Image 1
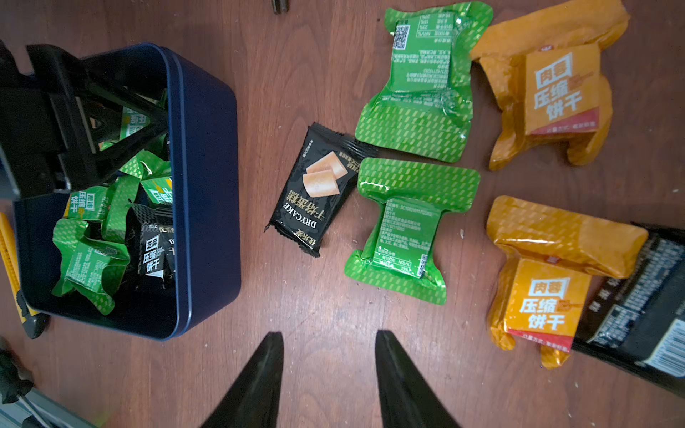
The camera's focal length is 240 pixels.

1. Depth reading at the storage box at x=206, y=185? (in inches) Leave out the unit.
6.6
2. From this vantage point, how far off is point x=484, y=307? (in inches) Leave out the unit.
6.1
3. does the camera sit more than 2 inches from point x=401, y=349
Yep.
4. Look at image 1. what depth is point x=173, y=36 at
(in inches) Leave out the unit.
8.5
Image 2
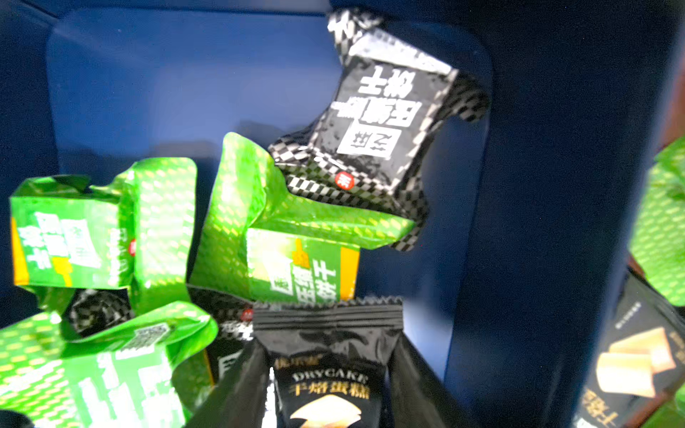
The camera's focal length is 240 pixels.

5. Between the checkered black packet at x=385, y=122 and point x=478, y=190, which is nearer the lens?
checkered black packet at x=385, y=122
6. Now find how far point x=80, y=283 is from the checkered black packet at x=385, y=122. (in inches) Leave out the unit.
5.0
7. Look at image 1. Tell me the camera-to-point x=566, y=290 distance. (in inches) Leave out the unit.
5.0
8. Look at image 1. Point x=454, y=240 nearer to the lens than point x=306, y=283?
Yep.
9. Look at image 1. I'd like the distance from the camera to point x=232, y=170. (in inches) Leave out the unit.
7.7
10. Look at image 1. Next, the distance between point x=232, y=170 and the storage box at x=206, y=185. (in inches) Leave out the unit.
1.2
